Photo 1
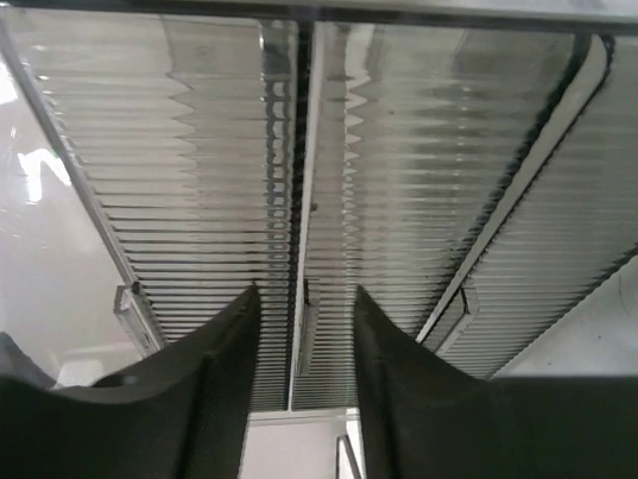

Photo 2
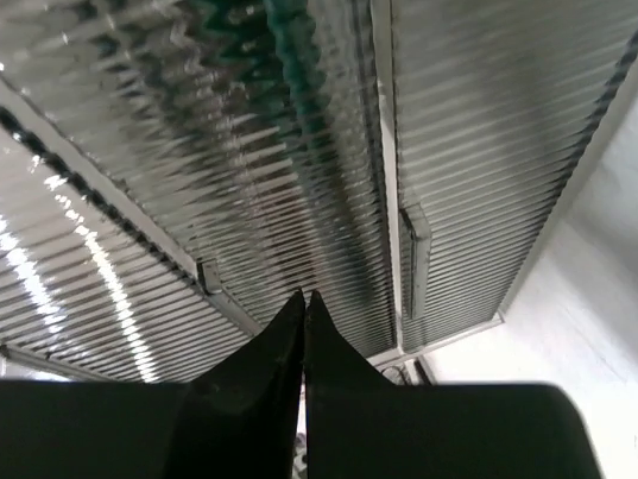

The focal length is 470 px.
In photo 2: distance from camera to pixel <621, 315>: 137 millimeters
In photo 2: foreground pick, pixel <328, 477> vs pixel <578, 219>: pixel <328, 477>
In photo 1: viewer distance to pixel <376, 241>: 132 millimeters
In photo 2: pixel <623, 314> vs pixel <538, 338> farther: pixel <538, 338>
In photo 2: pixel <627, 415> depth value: 155 millimeters
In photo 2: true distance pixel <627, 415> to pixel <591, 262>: 57 millimeters
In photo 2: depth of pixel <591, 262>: 144 millimeters
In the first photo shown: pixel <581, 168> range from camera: 112 millimeters
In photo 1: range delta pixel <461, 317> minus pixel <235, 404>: 70 millimeters
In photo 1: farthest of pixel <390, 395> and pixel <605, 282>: pixel <605, 282>
